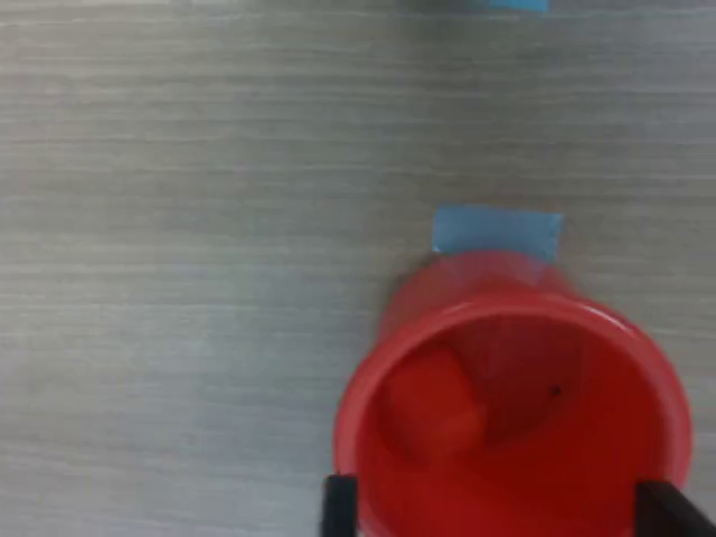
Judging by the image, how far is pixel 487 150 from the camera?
0.234m

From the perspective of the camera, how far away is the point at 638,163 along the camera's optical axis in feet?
0.763

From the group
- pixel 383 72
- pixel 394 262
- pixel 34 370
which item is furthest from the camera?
pixel 34 370

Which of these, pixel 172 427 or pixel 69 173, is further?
pixel 172 427

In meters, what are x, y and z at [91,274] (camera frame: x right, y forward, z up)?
(-0.099, 0.258, -0.002)

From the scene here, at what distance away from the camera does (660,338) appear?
251mm

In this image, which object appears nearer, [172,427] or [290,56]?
[290,56]

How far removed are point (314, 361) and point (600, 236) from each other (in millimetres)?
114

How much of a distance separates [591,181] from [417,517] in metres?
0.125

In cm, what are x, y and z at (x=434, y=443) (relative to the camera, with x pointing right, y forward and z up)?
(2.8, 24.9, -6.3)

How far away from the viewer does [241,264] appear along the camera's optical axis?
253mm

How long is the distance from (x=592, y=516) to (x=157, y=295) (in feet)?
0.549

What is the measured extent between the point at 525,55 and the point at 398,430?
0.135 meters

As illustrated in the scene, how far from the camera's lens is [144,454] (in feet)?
0.922

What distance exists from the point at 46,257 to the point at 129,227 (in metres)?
0.035

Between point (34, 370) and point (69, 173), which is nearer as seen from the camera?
point (69, 173)

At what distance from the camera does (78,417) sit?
278 millimetres

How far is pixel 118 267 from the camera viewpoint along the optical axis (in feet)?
0.840

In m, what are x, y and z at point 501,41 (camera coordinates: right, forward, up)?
(0.047, 0.223, 0.074)

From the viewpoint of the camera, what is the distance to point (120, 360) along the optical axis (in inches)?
10.56

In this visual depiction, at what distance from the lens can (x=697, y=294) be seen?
24.5 centimetres

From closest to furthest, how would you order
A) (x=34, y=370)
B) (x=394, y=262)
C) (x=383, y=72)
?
(x=383, y=72)
(x=394, y=262)
(x=34, y=370)

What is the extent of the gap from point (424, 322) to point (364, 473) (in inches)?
2.02
